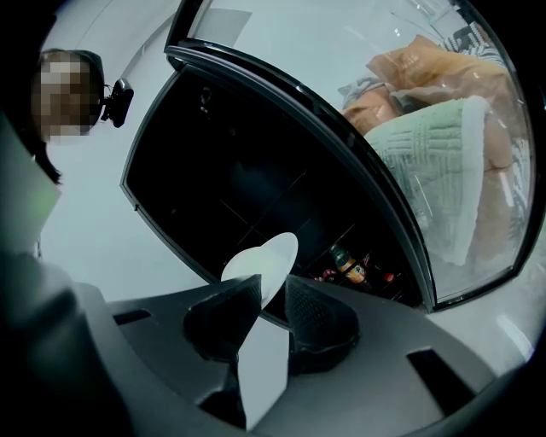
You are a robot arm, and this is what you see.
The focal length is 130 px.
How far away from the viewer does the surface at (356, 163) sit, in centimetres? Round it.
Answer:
approximately 13 cm
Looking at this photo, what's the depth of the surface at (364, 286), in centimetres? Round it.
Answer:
approximately 36 cm
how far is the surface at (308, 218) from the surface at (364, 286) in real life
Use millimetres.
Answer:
approximately 325 mm
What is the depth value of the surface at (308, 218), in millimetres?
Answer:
approximately 496 mm
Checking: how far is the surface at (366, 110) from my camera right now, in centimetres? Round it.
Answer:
approximately 33 cm
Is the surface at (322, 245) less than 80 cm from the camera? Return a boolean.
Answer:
true
